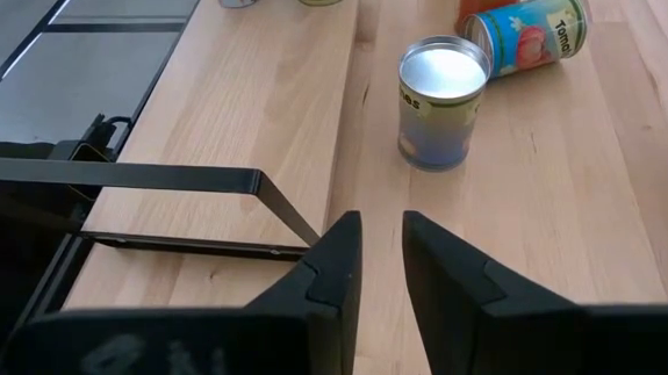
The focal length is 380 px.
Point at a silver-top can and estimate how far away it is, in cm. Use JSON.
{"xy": [440, 100], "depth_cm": 27.0}
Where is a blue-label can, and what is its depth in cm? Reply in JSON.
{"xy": [525, 33], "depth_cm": 34.9}
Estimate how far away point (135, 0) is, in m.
2.014
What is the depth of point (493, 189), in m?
0.332
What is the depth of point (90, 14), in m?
1.987
